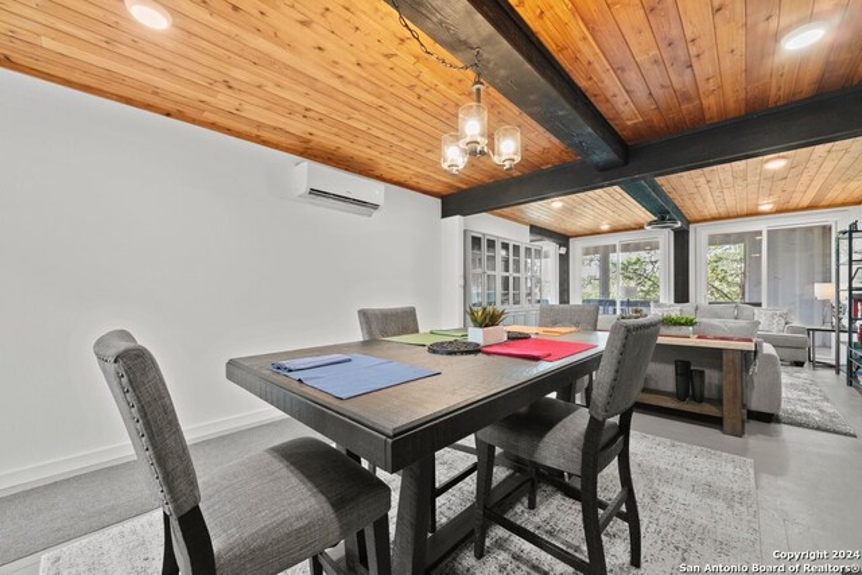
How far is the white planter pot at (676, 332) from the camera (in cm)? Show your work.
Endpoints: (659, 330), (692, 332)
Real size ≈ 29.1 cm
Apparent size = √((692 - 659)² + (332 - 330)²) = 33 px
Focal length ≈ 350 px
Distance from the camera = focal length × real size / apparent size = 350 × 29.1 / 33 = 308.6 cm
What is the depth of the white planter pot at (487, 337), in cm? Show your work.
Endpoints: (467, 336), (507, 335)
Real size ≈ 19.7 cm
Apparent size = √((507 - 467)² + (336 - 335)²) = 40 px
Distance from the camera = focal length × real size / apparent size = 350 × 19.7 / 40 = 172.4 cm
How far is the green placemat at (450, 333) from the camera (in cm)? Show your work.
Endpoints: (430, 332), (466, 330)
Real size ≈ 22.5 cm
Apparent size = √((466 - 430)² + (332 - 330)²) = 36 px
Distance from the camera = focal length × real size / apparent size = 350 × 22.5 / 36 = 218.8 cm
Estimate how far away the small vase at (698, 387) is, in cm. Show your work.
Endpoints: (697, 368), (697, 402)
Real size ≈ 28.3 cm
Apparent size = 402 - 368 = 34 px
Distance from the camera = focal length × real size / apparent size = 350 × 28.3 / 34 = 291.3 cm
